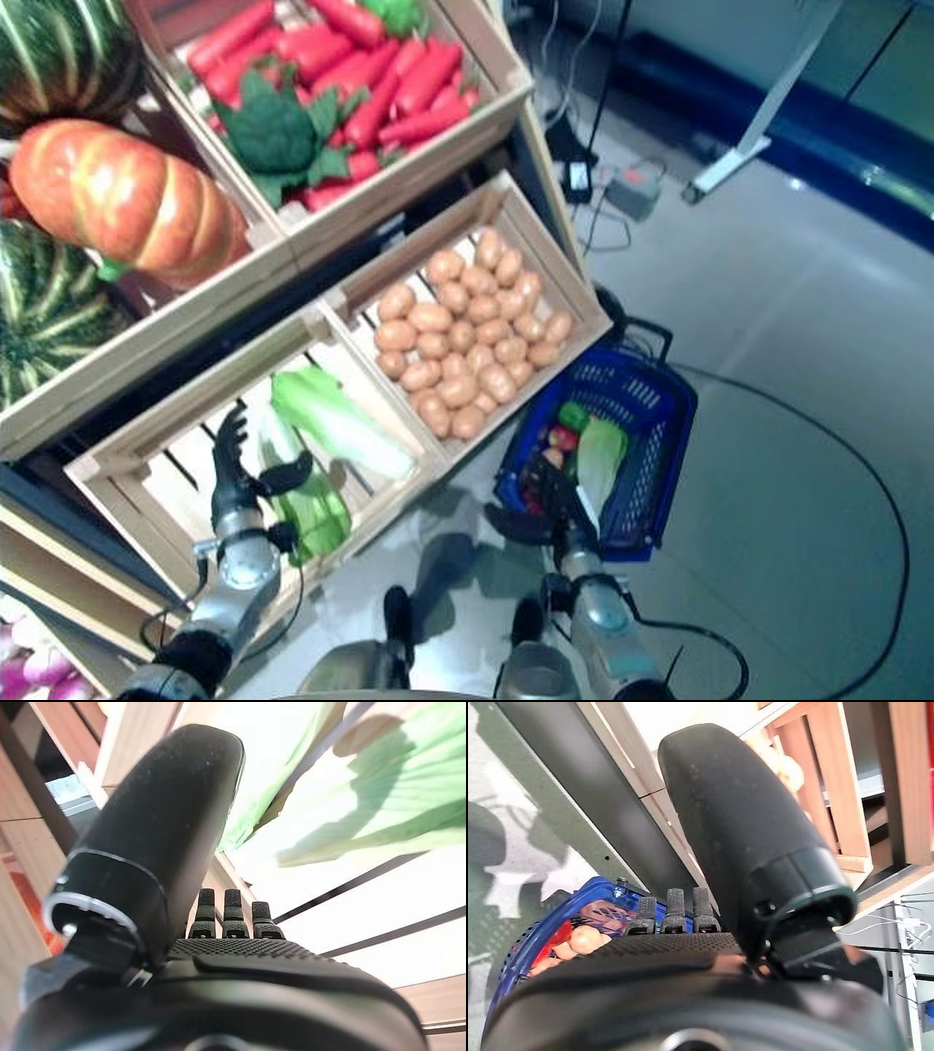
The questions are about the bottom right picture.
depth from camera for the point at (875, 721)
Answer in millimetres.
The camera is separated from the point at (875, 721) by 398 millimetres.
